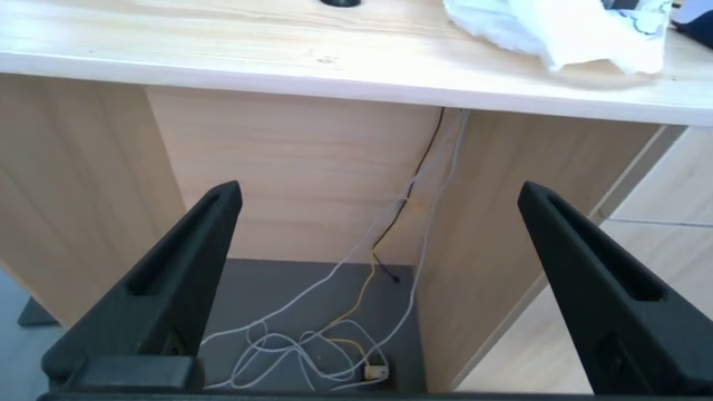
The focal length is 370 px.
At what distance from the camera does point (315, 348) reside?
1.056m

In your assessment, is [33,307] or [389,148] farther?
[33,307]

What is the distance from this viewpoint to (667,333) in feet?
0.241

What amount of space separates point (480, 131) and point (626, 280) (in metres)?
0.699

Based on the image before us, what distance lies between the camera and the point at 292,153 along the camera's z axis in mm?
910

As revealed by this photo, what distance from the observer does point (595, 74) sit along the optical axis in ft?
1.155

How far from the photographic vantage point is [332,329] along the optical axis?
1092 millimetres

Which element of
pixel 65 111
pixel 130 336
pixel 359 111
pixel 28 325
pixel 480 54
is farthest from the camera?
pixel 28 325

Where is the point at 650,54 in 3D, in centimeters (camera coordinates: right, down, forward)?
(26.4, -13.7, 31.8)

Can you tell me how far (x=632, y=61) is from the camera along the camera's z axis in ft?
1.040

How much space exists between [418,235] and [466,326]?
1.283 ft

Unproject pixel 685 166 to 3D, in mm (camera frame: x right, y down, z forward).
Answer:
(358, -45, 385)

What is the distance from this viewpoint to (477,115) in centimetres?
76.1

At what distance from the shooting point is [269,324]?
1.087 m

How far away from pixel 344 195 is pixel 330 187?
1.93 inches

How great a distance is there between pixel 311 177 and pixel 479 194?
435 mm

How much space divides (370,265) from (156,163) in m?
0.704

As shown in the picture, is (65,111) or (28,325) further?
(28,325)

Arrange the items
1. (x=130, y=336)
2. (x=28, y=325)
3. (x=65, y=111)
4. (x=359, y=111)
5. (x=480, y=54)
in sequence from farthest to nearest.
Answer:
(x=28, y=325), (x=359, y=111), (x=65, y=111), (x=480, y=54), (x=130, y=336)

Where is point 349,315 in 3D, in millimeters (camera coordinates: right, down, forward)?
(-8, 329, 1118)

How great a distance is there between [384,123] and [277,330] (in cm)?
67.2

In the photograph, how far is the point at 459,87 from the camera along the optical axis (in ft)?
1.074

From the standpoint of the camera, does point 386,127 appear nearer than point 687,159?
No
